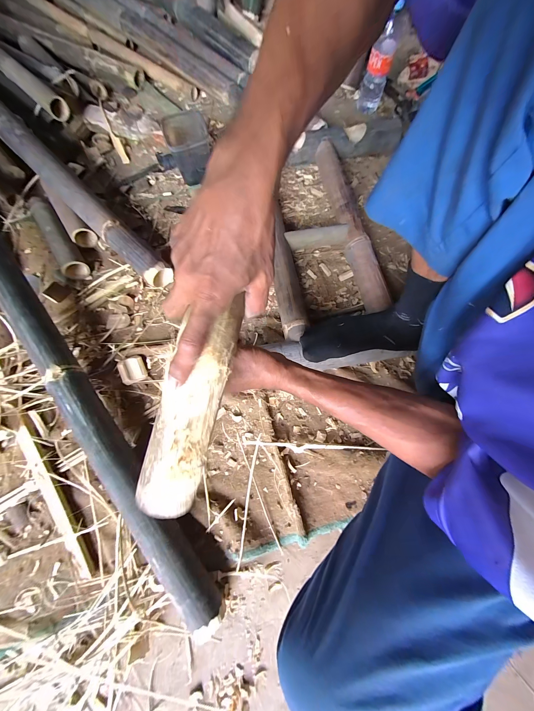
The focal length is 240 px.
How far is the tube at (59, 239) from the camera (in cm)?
63.3
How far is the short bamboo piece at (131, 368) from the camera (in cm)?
53.0
